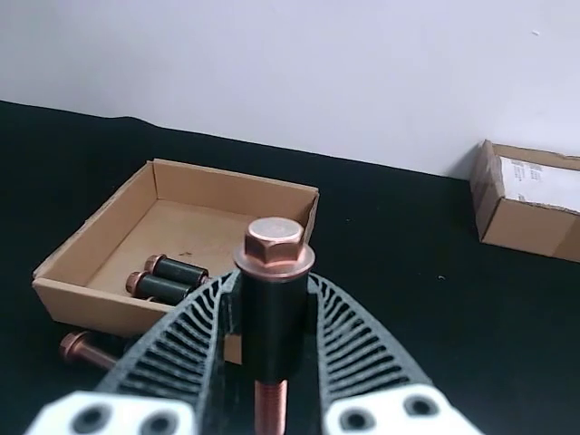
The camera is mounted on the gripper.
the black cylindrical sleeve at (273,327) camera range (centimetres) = 12
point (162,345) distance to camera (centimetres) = 9
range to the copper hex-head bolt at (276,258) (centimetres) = 11
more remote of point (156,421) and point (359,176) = point (359,176)
